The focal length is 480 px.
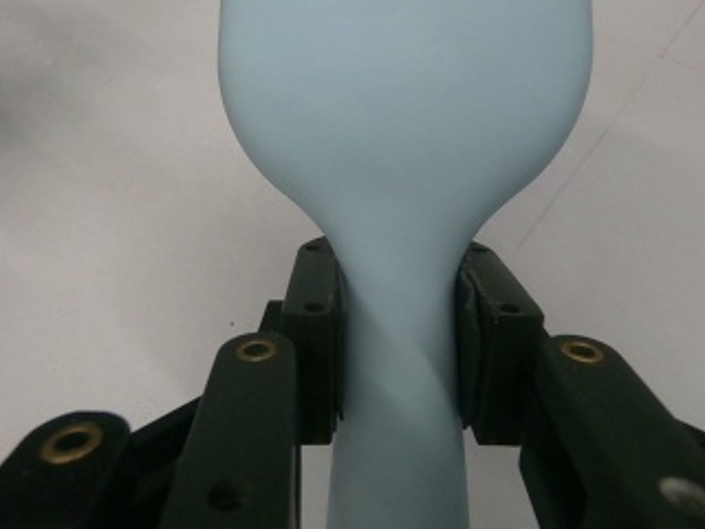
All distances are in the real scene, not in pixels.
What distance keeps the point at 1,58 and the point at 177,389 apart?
9.76 inches

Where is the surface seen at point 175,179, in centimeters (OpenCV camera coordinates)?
(-8.1, -3.9, 22.0)

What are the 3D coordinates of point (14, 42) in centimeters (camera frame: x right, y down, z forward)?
(-20.5, -13.4, 28.9)

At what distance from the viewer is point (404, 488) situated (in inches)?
3.36

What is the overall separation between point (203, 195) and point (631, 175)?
18.2 centimetres

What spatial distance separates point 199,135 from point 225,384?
0.195 meters

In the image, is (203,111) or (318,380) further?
(203,111)

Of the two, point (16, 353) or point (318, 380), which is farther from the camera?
point (16, 353)

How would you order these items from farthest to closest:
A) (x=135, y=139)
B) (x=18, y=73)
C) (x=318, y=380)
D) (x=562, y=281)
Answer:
(x=18, y=73)
(x=135, y=139)
(x=562, y=281)
(x=318, y=380)

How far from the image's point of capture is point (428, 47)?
0.071 metres

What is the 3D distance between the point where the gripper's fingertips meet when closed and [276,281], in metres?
0.085

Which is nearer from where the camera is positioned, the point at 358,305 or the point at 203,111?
the point at 358,305

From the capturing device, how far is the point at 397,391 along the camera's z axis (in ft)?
0.285

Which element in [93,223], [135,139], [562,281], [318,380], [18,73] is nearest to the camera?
[318,380]

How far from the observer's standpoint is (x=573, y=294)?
173 millimetres

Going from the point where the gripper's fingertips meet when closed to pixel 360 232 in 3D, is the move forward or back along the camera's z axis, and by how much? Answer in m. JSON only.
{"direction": "back", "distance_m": 0.026}

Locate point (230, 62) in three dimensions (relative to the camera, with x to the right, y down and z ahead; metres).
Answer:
(-0.019, -0.031, 0.075)

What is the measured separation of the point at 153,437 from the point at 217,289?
5.01 inches

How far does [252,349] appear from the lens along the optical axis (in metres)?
0.073

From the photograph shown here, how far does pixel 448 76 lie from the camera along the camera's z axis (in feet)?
0.236

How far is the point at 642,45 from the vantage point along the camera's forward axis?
0.233 m

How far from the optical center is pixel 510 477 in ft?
0.477

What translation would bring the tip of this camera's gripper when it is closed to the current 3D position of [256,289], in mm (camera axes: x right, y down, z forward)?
(-46, 3, 74)

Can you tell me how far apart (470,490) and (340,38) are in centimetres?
13.2

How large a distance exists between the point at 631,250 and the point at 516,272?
0.145 ft

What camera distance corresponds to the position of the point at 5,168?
23.5 cm

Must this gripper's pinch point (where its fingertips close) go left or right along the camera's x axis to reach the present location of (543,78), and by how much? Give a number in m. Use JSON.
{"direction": "right", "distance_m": 0.021}
